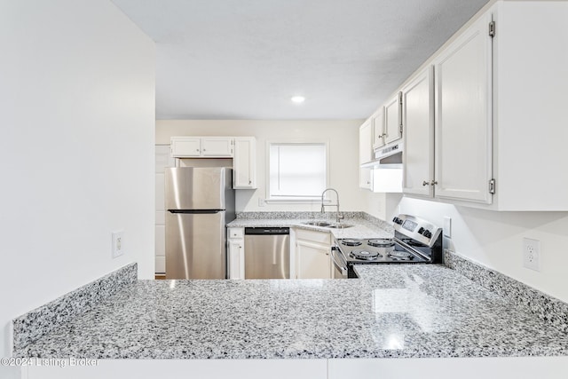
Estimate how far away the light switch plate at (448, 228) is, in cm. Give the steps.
Edges: (447, 216), (447, 237)
Physical size ≈ 13.7 cm
Apparent size = 237 − 216 = 21 px
Focal length ≈ 290 px
Depth = focal length × physical size ÷ apparent size = 290 × 13.7 ÷ 21 = 189.2 cm
